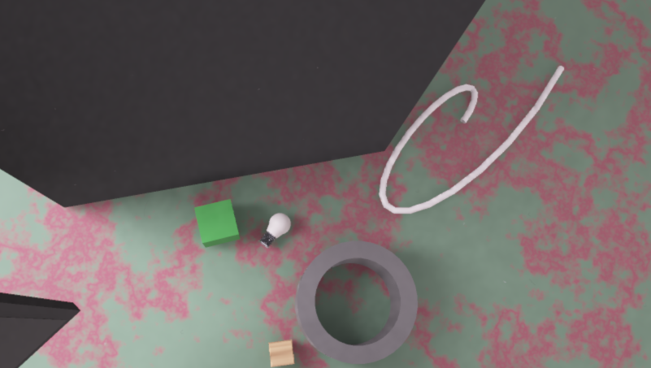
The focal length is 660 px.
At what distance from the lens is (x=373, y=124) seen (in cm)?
55.4

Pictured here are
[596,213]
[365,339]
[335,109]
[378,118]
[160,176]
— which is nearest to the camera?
[335,109]

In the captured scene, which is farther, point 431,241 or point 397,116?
point 431,241

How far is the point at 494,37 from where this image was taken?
2.283 feet

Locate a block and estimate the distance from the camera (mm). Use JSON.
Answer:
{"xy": [217, 223], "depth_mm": 595}

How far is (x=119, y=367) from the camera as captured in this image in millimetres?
592

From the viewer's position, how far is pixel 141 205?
0.625 m

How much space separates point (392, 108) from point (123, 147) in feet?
0.674

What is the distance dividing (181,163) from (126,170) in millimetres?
45

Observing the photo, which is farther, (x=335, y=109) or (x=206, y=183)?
(x=206, y=183)

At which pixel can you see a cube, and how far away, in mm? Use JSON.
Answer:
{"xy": [281, 352], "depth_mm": 587}

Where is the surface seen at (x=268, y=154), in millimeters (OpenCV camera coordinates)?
(-50, -26, 581)

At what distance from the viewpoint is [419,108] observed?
0.671m

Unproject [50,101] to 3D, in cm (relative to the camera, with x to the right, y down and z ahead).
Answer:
(-15.4, -4.6, 37.2)

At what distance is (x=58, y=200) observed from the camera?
0.587 m

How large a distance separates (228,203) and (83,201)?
13.5 centimetres

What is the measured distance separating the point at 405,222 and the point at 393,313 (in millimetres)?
92

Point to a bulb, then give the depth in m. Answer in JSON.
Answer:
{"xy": [275, 228], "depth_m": 0.614}

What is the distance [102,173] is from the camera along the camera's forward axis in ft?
1.748

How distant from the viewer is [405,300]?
580mm
